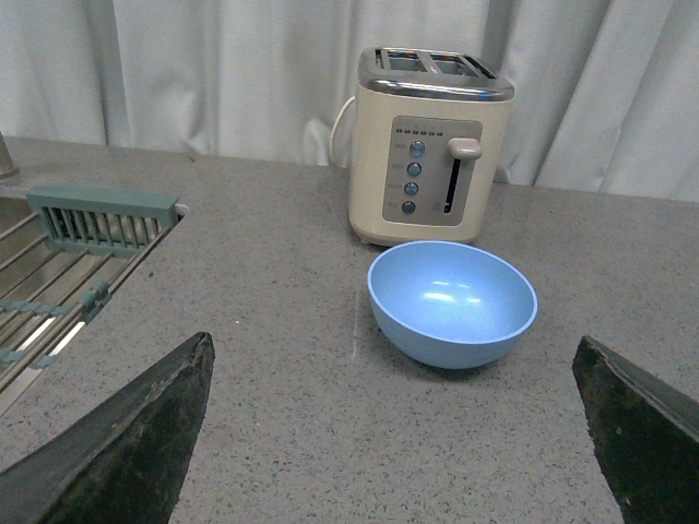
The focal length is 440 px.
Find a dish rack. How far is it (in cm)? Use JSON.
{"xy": [83, 237], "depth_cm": 61.1}
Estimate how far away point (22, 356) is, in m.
0.38
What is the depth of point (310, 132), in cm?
70.3
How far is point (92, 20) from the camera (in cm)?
64.6
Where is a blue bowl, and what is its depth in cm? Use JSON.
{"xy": [450, 302], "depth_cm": 41.6}
